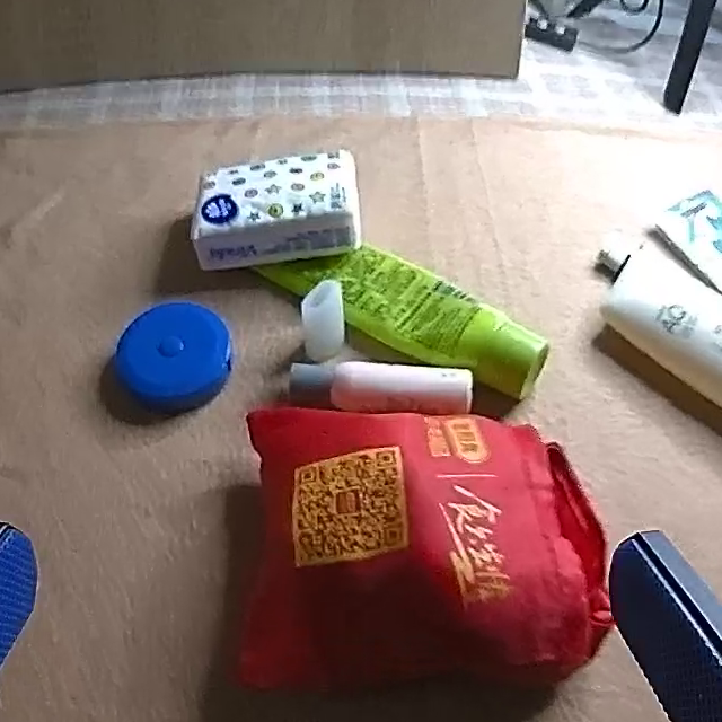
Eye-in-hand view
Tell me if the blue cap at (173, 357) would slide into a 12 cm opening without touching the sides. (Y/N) Y
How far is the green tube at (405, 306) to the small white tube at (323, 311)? 4.0 cm
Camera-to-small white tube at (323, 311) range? 28.6 cm
